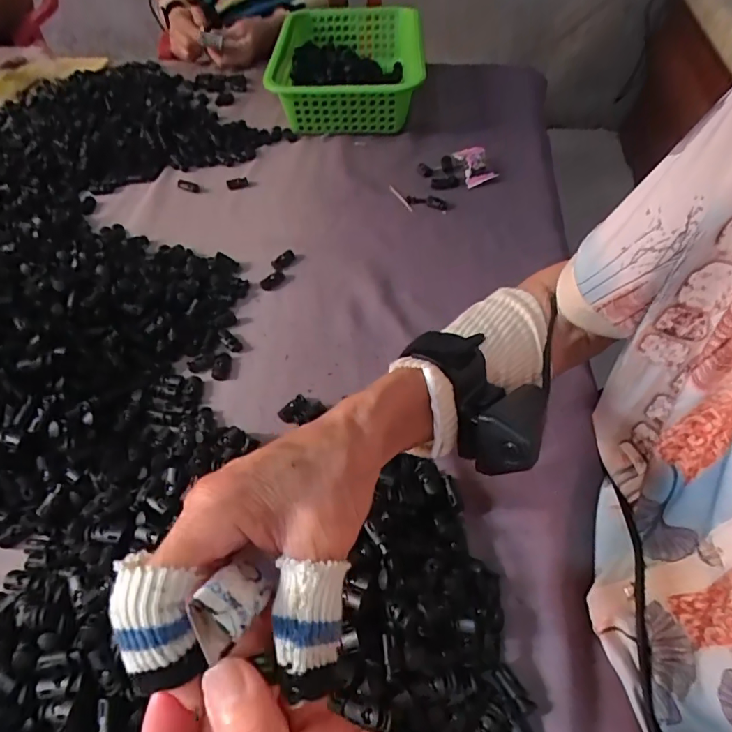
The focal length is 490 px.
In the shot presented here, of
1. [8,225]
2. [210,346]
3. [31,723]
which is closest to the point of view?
[31,723]

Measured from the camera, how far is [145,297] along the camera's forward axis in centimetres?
46.7

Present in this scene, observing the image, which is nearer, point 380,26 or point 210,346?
point 210,346

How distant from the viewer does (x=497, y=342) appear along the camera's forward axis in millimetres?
304

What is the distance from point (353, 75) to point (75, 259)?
52.3 cm

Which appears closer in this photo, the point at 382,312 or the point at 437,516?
the point at 437,516

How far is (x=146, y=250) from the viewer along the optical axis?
0.57 m

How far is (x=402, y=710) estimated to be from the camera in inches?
10.68

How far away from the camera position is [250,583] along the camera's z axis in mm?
179

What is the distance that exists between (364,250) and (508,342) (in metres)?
0.29

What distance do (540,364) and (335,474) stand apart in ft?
0.61

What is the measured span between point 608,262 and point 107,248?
0.51m

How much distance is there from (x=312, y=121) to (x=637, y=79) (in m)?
1.33

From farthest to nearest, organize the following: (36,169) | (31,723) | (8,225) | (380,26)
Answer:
(380,26) > (36,169) > (8,225) > (31,723)

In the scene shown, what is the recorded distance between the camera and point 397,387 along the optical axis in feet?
0.80

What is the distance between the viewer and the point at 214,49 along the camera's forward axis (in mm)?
839

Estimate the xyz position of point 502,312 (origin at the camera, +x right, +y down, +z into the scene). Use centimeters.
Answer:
(9.0, -3.5, 32.1)

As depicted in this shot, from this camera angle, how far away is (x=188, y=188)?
0.65 metres

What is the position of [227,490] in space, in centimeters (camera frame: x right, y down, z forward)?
(-5.1, 4.6, 18.0)

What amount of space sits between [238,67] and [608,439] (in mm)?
888

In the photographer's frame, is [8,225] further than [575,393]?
Yes

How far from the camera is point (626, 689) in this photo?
0.29 meters

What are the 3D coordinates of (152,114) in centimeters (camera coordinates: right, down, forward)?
(-29.7, -35.0, 68.1)
